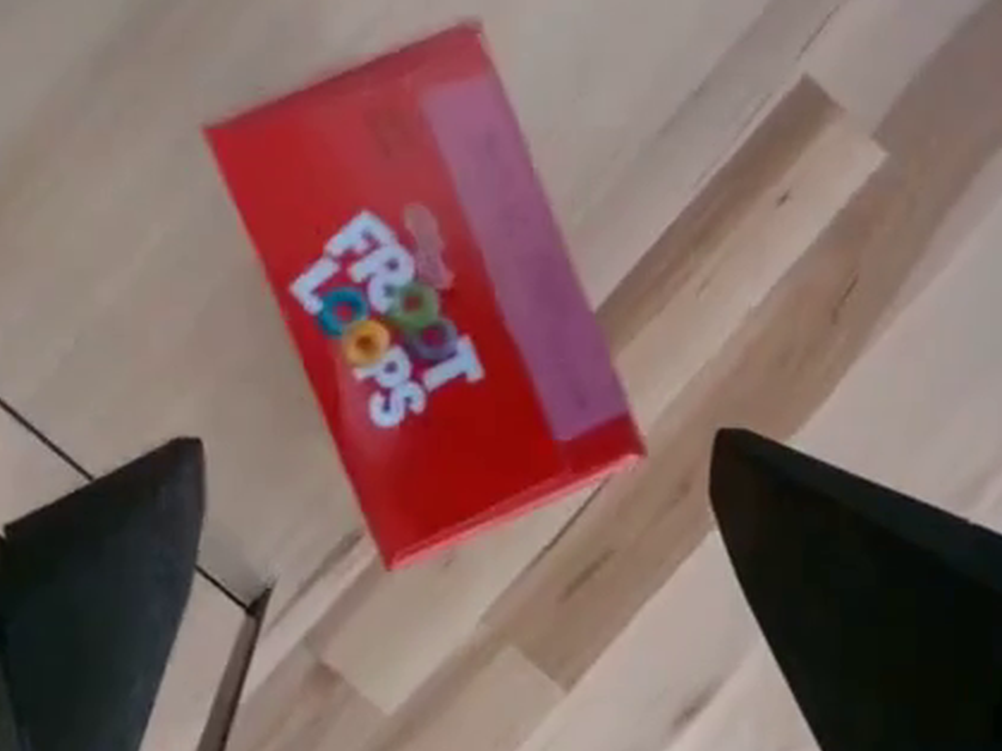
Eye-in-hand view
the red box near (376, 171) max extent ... 68 mm
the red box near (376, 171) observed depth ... 112 mm
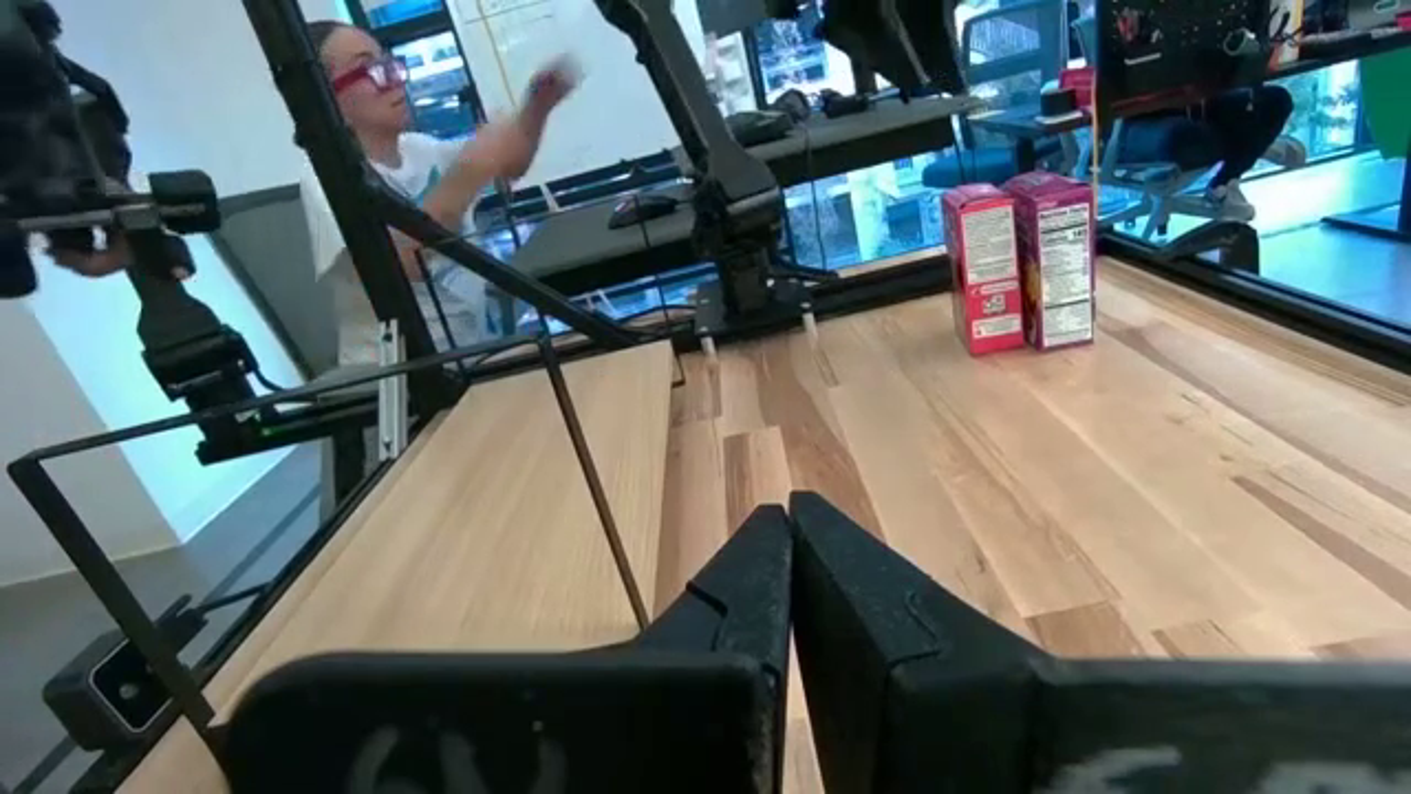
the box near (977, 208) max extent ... 132 mm
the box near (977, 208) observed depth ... 537 mm
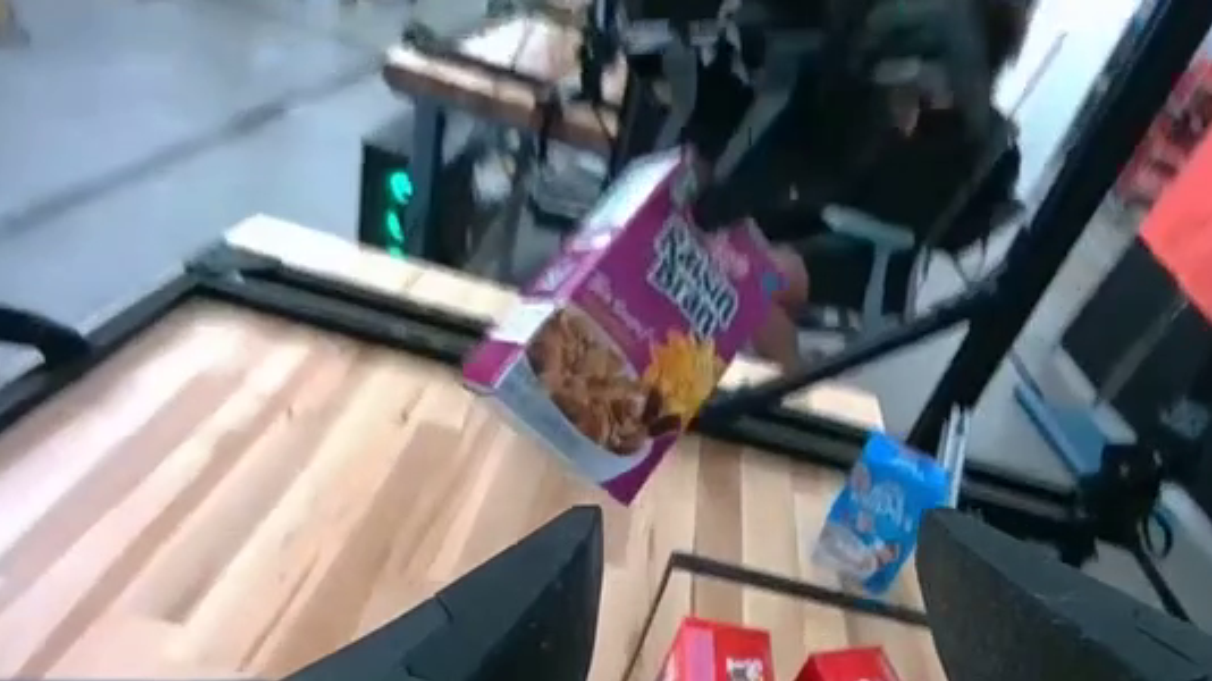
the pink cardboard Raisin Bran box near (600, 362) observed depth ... 271 mm
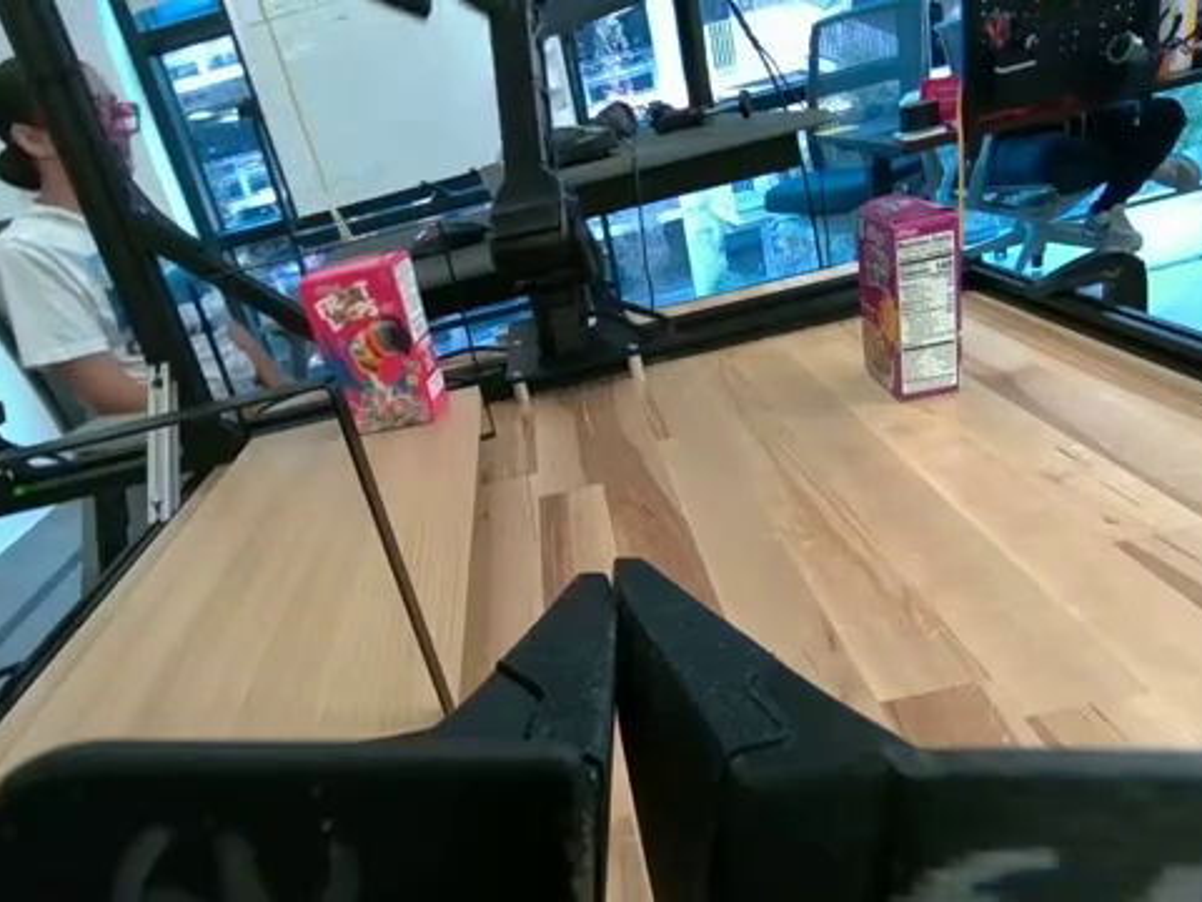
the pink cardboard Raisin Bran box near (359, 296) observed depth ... 572 mm
